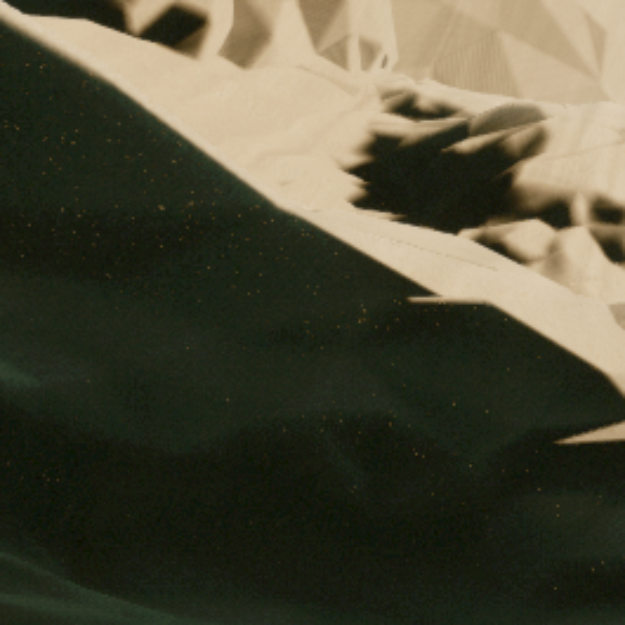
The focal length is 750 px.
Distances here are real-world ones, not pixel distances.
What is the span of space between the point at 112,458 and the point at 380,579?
146cm

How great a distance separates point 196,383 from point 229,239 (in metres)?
1.06

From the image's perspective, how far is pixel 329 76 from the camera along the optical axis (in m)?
10.2

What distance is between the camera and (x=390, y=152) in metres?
9.10

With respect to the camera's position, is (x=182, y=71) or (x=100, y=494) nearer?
(x=100, y=494)

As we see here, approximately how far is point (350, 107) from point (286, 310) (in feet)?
25.1

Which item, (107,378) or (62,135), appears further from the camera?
(107,378)

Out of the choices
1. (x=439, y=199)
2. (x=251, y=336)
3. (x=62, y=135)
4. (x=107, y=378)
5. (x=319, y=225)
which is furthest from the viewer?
(x=439, y=199)

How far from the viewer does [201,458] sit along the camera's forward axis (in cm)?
390

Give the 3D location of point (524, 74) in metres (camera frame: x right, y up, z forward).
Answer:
(4.67, 5.24, 15.93)

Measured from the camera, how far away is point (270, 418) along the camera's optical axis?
3.79 meters

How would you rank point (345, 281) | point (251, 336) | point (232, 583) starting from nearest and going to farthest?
point (345, 281) → point (251, 336) → point (232, 583)

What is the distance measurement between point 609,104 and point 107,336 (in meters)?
7.77

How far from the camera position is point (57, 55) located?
2034 millimetres

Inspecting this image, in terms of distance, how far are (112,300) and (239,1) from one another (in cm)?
706

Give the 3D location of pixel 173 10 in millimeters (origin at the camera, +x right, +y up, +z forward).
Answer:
(-1552, 3427, 8450)

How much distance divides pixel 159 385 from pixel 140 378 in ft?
0.31

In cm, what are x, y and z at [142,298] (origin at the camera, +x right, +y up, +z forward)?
(-64, 6, 294)

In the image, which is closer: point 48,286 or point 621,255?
point 48,286

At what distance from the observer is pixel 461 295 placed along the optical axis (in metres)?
3.22

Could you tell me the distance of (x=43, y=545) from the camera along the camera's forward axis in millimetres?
3722

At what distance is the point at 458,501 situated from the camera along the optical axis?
368cm

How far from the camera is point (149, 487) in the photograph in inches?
143
